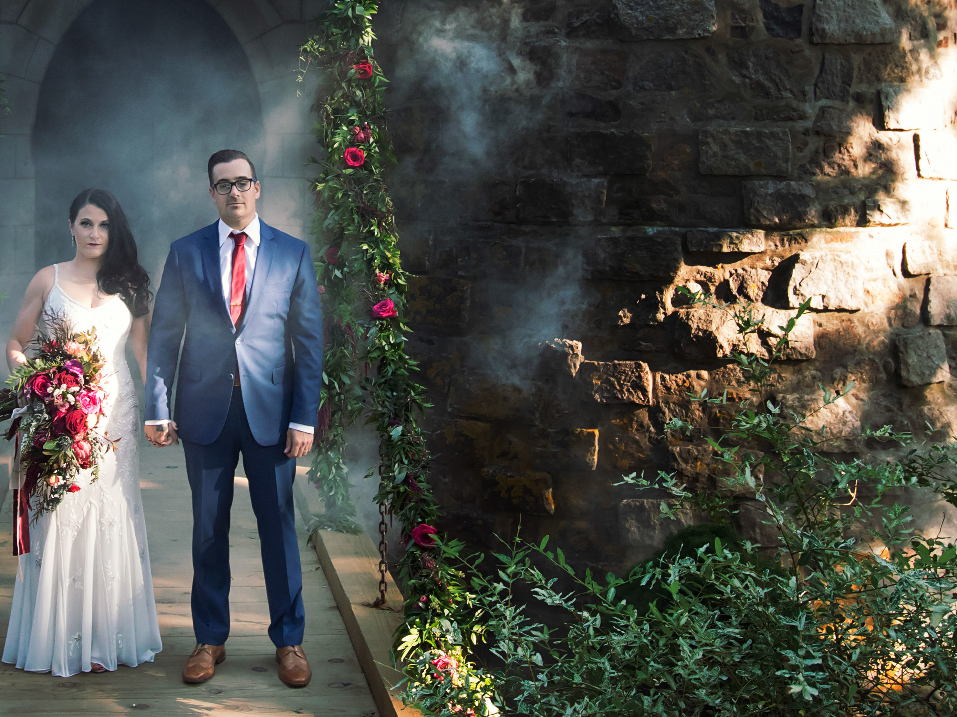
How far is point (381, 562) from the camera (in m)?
3.195
